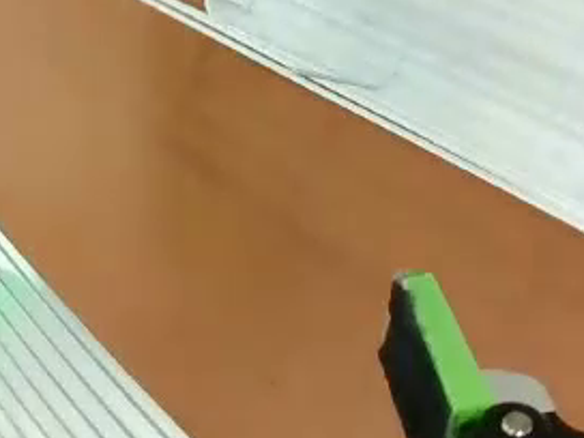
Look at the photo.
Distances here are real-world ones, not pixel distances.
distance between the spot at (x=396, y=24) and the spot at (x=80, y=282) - 34.0 cm
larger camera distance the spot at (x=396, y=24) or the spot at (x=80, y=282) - the spot at (x=80, y=282)
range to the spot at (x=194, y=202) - 58.4 cm
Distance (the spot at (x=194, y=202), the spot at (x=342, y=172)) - 12.8 cm
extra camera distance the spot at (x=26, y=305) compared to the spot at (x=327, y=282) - 28.4 cm
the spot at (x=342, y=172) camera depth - 51.7 cm
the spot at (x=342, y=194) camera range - 51.5 cm
